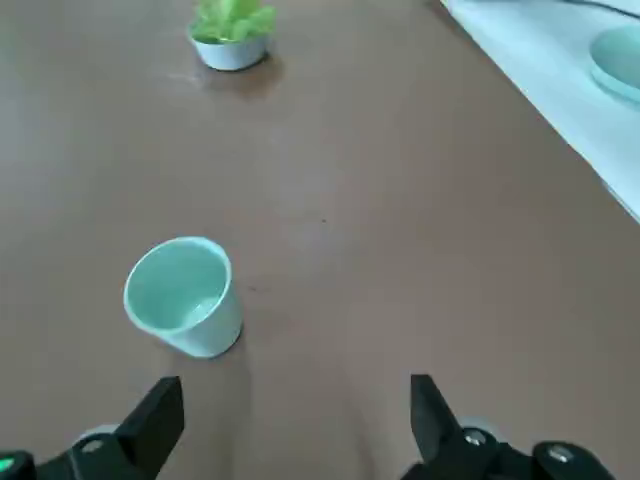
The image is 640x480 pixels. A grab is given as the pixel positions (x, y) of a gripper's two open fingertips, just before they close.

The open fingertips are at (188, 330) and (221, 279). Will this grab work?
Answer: No

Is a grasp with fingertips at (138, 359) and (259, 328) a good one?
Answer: No

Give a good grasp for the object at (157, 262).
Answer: [[137, 335], [236, 264]]

